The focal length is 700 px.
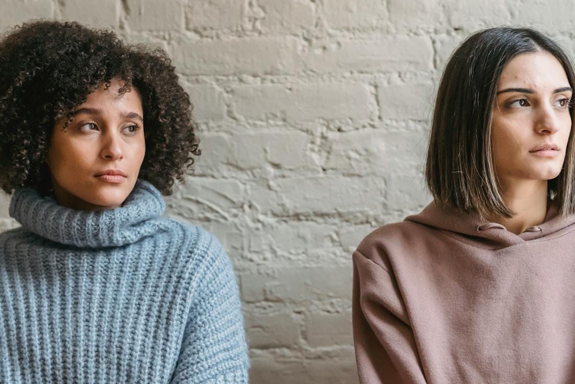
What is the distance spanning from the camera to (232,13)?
1.68m

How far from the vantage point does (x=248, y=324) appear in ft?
5.56

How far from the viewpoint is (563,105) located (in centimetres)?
136

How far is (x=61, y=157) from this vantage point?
52.8 inches

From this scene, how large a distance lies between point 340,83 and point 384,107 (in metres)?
0.12

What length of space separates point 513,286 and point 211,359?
58 cm

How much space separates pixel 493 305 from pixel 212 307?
0.53 metres

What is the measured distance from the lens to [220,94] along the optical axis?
5.50 ft

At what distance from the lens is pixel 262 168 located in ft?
5.55

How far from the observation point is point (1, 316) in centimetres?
135

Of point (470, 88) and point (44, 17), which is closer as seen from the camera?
point (470, 88)

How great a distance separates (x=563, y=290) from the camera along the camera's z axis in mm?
1324

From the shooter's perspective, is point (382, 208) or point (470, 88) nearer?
point (470, 88)

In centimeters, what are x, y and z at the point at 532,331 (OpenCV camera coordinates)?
(45, 25, 129)

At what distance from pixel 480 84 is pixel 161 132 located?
25.7 inches

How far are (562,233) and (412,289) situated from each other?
31 centimetres

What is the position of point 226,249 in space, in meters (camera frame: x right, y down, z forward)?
(-0.15, 0.14, 1.69)

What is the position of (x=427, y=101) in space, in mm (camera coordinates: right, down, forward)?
(334, -217, 1683)

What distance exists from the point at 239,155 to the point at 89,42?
46 cm

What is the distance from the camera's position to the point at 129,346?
4.33ft

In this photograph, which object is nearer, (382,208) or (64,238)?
(64,238)
